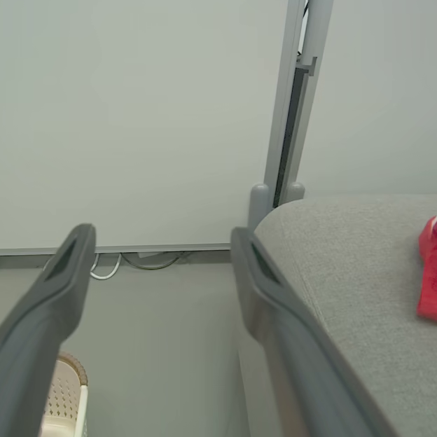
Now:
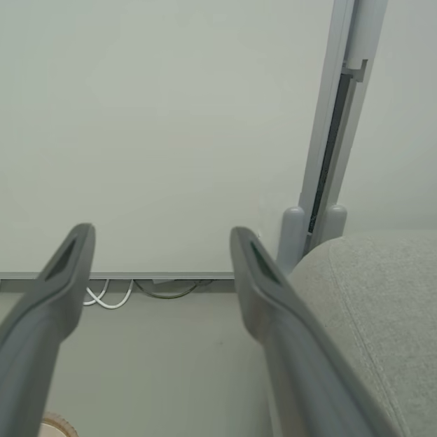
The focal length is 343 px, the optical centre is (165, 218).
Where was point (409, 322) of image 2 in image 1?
[331, 253]
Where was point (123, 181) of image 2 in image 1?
[112, 163]
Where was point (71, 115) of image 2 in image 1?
[66, 104]
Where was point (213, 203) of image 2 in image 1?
[191, 182]
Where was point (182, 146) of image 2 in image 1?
[163, 132]
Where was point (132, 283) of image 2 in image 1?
[119, 257]
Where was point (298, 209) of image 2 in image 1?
[264, 186]
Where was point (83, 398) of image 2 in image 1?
[80, 352]
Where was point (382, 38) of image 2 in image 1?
[328, 39]
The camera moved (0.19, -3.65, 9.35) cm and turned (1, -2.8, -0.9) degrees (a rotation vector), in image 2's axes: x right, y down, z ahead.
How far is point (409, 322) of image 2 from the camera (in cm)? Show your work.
In image 1: (331, 253)
Lens distortion: too large to triangulate
Depth by eye ≈ 27.0 cm
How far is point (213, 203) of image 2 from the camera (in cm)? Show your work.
In image 1: (191, 182)
Lens distortion: small
Corrected for the turn = (191, 182) rotated by (-1, 2.8, 0.9) degrees = (208, 188)
Disparity in y = 188 - 203 = -15 px
Pixels from centre = 188 - 218 = -30 px
Depth = (focal length × move down - pixels from centre × move ahead) / disparity = (343 × (-3.65) - (-30) × 9.35) / (-15) = (-1251.95 - (-280.5)) / (-15) = -971.45 / (-15) = 64.8 cm
